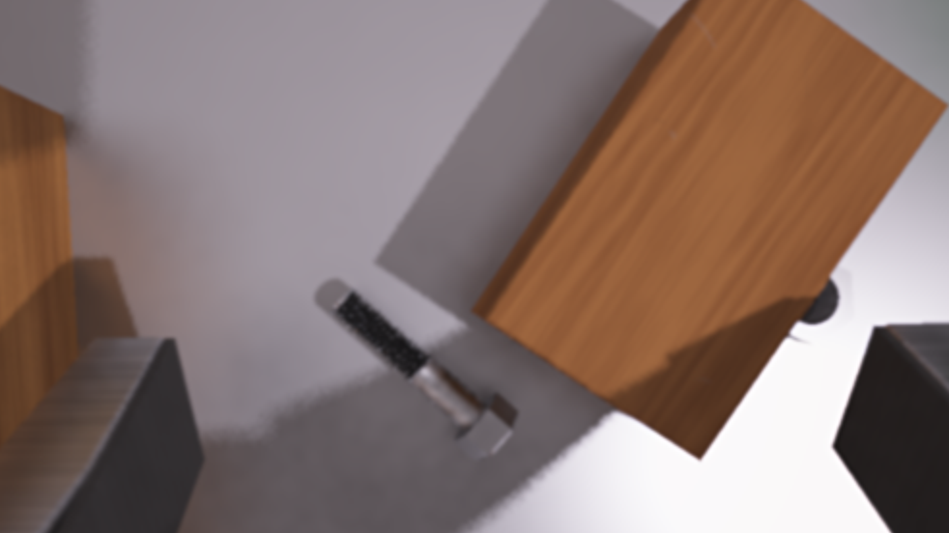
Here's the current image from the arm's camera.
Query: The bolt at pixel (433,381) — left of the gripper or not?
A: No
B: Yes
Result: B
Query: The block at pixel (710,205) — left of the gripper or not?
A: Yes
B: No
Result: B
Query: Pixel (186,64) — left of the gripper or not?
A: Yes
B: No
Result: A
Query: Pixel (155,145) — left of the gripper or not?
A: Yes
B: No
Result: A
